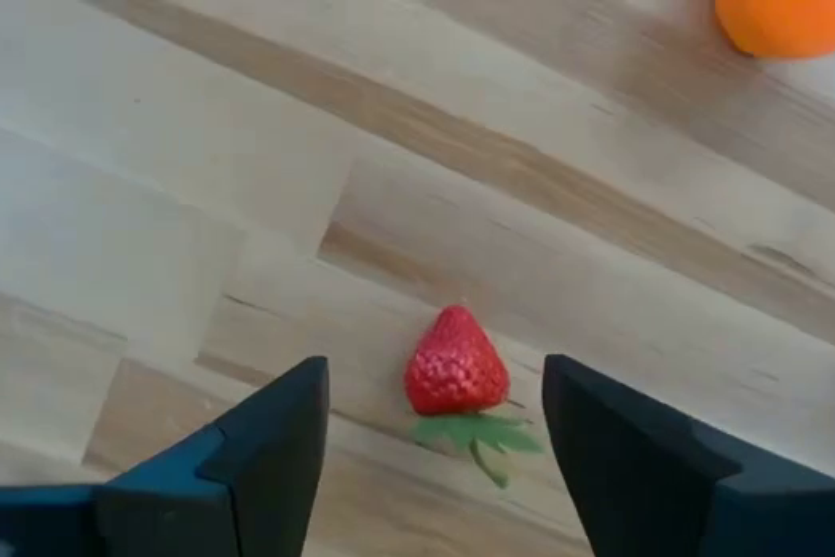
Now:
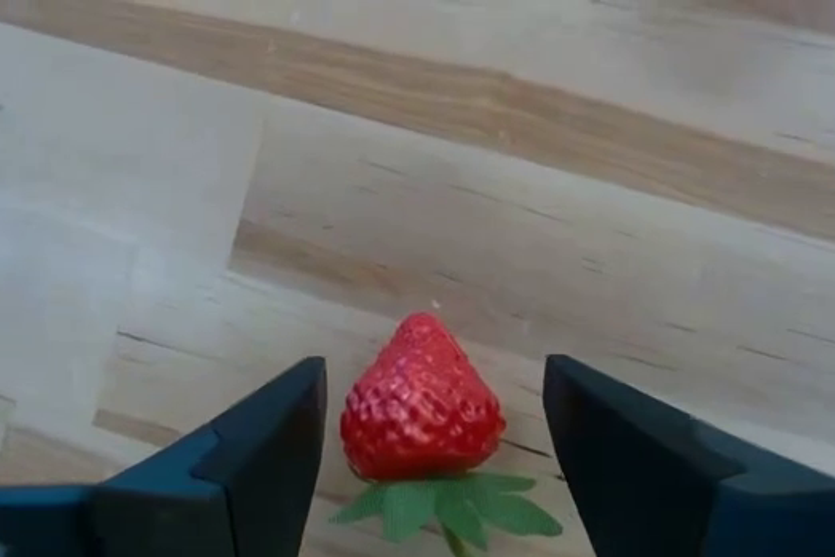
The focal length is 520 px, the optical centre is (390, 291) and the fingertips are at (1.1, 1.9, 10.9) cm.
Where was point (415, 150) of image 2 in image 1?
[462, 189]
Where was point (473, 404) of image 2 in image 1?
[497, 371]
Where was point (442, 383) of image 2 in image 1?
[482, 355]
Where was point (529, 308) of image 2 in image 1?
[527, 309]
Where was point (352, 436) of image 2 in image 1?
[419, 385]
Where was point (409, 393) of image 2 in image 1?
[464, 360]
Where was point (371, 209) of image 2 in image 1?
[425, 226]
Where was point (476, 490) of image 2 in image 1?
[492, 424]
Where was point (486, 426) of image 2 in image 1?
[503, 387]
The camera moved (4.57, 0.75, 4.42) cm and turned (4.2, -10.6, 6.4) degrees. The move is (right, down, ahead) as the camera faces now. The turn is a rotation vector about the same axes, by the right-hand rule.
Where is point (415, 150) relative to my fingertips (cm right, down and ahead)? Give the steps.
Same point in image 1: (462, 189)
Lens distortion: small
With the camera's turn undone = (462, 189) rotated by (-4.2, 10.6, -6.4) degrees = (552, 212)
Disparity in x = 552 - 415 = 137 px
Pixels from centre = 552 - 390 = 162 px
Depth = (focal length × move right - pixels from centre × move ahead) / disparity = (520 × 4.57 - 162 × 4.42) / 137 = (2376.4 - 716.04) / 137 = 1660.36 / 137 = 12.1 cm
Right of the camera = (x - centre x) × depth / focal length = (415 - 390) × 12.1 / 520 = 0.6 cm
Down from the camera = (y - centre y) × depth / focal length = (150 - 291) × 12.1 / 520 = -3.3 cm
From the fingertips = (right, down, depth) - fingertips = (0.6, -3.3, 12.1) - (1.1, 1.9, 10.9) = (-0.5, -5.2, 1.2) cm
Would closing now pinch that exact spot? no
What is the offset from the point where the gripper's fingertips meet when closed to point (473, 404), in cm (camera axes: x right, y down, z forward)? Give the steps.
Same point in image 1: (497, 371)
Lens distortion: small
With the camera's turn undone = (497, 371) rotated by (-4.2, 10.6, -6.4) degrees = (616, 398)
Disparity in x = 616 - 473 = 143 px
Pixels from centre = 616 - 390 = 226 px
Depth = (focal length × move right - pixels from centre × move ahead) / disparity = (520 × 4.57 - 226 × 4.42) / 143 = (2376.4 - 998.92) / 143 = 1377.48 / 143 = 9.6 cm
Right of the camera = (x - centre x) × depth / focal length = (473 - 390) × 9.6 / 520 = 1.5 cm
Down from the camera = (y - centre y) × depth / focal length = (404 - 291) × 9.6 / 520 = 2.1 cm
From the fingertips = (right, down, depth) - fingertips = (1.5, 2.1, 9.6) - (1.1, 1.9, 10.9) = (0.4, 0.2, -1.3) cm
Would closing now pinch that exact spot? yes
